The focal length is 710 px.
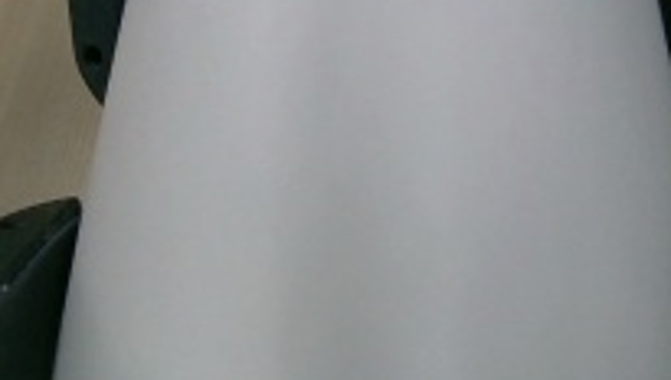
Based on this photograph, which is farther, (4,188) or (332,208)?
(4,188)

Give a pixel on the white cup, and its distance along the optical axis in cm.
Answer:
[391, 204], 5.8 cm

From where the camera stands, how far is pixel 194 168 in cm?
6.3

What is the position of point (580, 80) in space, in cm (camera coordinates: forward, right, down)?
(6.4, 2.2, -1.0)

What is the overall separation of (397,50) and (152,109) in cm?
2.4

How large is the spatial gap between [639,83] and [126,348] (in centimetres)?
5.3

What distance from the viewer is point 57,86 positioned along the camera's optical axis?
0.206 m

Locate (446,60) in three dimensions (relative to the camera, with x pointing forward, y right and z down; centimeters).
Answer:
(6.2, 1.0, -1.1)

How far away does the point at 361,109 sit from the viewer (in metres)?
0.061

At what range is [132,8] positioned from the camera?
79 mm

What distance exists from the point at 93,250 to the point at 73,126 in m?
0.143

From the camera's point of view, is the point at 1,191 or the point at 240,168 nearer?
the point at 240,168

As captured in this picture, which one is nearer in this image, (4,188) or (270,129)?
(270,129)

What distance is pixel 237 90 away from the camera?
2.51 inches

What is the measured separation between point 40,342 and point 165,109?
27 millimetres

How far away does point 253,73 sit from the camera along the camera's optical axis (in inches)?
2.50

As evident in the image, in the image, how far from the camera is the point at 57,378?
68mm

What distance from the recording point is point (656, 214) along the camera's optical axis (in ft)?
0.210
